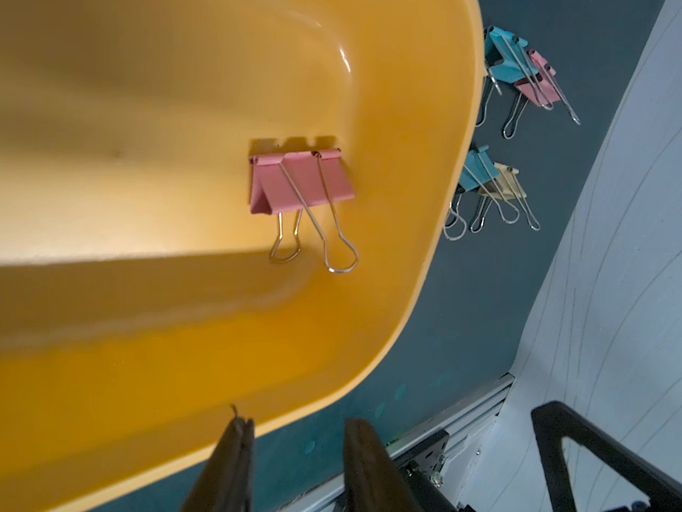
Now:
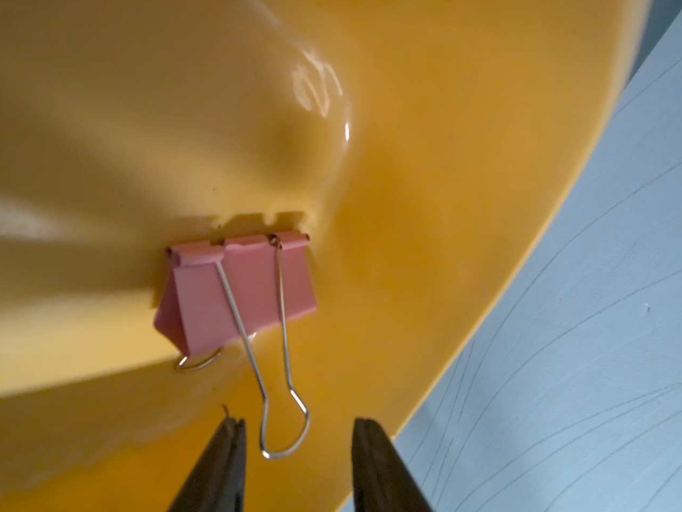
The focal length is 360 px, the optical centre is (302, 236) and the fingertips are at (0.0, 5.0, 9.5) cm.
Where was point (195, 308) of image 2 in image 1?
[271, 189]
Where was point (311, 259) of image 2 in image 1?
[345, 166]
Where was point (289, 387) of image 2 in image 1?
[340, 237]
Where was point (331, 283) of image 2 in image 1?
[359, 179]
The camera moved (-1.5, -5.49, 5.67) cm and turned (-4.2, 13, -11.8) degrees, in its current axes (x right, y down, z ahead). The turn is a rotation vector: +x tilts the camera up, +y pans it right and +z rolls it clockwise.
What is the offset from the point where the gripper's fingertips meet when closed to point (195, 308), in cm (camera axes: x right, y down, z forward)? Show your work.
Same point in image 1: (271, 189)
Lens distortion: small
Without the rotation = (271, 189) rotated by (4.2, -13, 11.8) degrees = (199, 145)
Disparity in y = 145 - 308 = -163 px
Pixels from centre = 145 - 236 = -91 px
Depth = (focal length × move down - pixels from centre × move ahead) / disparity = (360 × (-5.49) - (-91) × 5.67) / (-163) = (-1976.4 - (-515.97)) / (-163) = -1460.43 / (-163) = 9.0 cm
Right of the camera = (x - centre x) × depth / focal length = (195 - 302) × 9.0 / 360 = -2.7 cm
Down from the camera = (y - centre y) × depth / focal length = (308 - 236) × 9.0 / 360 = 1.8 cm
Offset = (right, down, depth) - fingertips = (-2.7, 1.8, 9.0) - (0.0, 5.0, 9.5) = (-2.7, -3.2, -0.5) cm
Would the fingertips close on that exact spot? no
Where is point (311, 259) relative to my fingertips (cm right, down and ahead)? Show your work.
Same point in image 1: (345, 166)
Lens distortion: small
Without the rotation = (345, 166) rotated by (4.2, -13, 11.8) degrees = (280, 141)
Disparity in y = 141 - 259 = -118 px
Pixels from centre = 141 - 236 = -95 px
Depth = (focal length × move down - pixels from centre × move ahead) / disparity = (360 × (-5.49) - (-95) × 5.67) / (-118) = (-1976.4 - (-538.65)) / (-118) = -1437.75 / (-118) = 12.2 cm
Right of the camera = (x - centre x) × depth / focal length = (311 - 302) × 12.2 / 360 = 0.3 cm
Down from the camera = (y - centre y) × depth / focal length = (259 - 236) × 12.2 / 360 = 0.8 cm
Offset = (right, down, depth) - fingertips = (0.3, 0.8, 12.2) - (0.0, 5.0, 9.5) = (0.3, -4.2, 2.7) cm
Would the fingertips close on that exact spot? no
